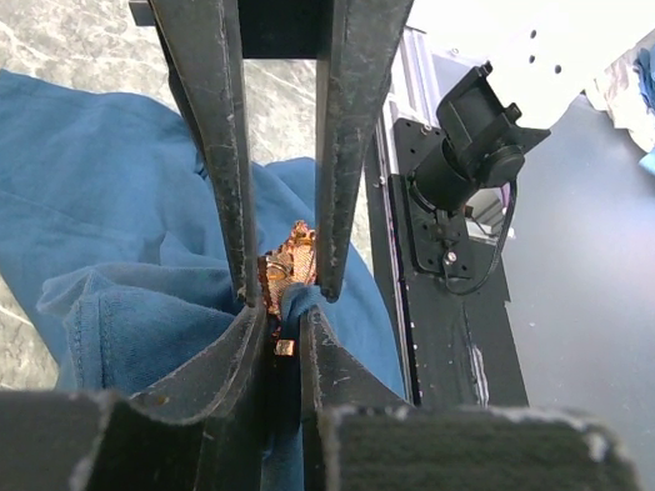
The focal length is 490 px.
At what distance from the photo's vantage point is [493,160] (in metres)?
0.42

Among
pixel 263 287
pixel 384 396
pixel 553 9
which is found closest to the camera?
pixel 384 396

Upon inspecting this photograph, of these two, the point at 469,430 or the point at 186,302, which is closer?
the point at 469,430

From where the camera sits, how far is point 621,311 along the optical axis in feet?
1.88

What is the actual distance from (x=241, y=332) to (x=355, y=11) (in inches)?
2.86

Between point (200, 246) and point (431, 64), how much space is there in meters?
0.46

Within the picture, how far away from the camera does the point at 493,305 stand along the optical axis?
0.49 m

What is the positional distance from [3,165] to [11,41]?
14.1cm

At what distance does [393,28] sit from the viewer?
0.10 m

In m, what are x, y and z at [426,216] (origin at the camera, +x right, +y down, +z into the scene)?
(0.102, -0.029, 0.510)

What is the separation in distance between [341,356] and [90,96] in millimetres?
415

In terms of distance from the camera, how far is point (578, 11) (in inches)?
13.76

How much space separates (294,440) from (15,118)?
1.288ft

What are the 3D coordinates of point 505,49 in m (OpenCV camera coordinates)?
(0.143, -0.157, 0.399)

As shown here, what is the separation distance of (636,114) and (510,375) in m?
0.54

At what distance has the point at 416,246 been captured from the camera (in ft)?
1.59

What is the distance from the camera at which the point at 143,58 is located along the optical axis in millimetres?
477

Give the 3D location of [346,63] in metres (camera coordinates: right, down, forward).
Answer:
(0.004, -0.037, 0.100)

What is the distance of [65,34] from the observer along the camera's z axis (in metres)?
0.45

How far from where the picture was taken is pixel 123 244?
14.46 inches

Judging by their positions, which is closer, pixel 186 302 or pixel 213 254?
pixel 186 302

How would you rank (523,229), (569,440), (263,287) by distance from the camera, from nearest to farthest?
(569,440) < (263,287) < (523,229)

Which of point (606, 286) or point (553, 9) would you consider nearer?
point (553, 9)
